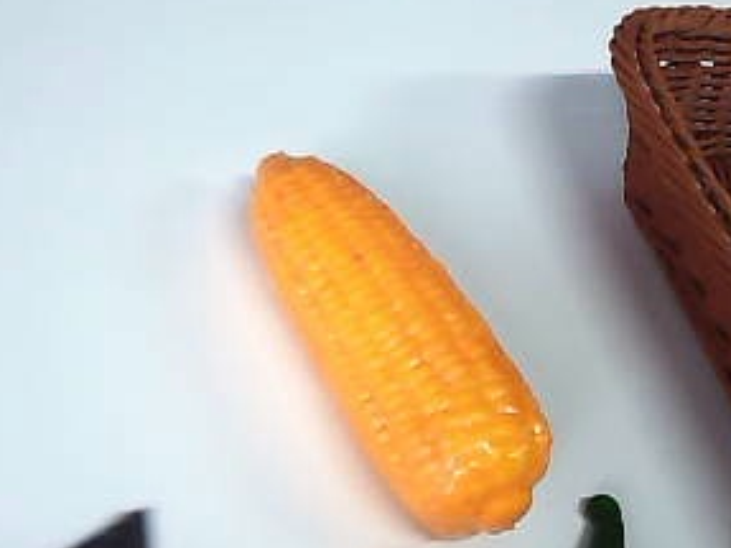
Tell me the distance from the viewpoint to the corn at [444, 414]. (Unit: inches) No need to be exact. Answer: Approximately 13 inches.
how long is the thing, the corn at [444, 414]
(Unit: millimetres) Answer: Approximately 141 millimetres.
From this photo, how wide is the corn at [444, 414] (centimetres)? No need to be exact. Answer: Approximately 5 centimetres.
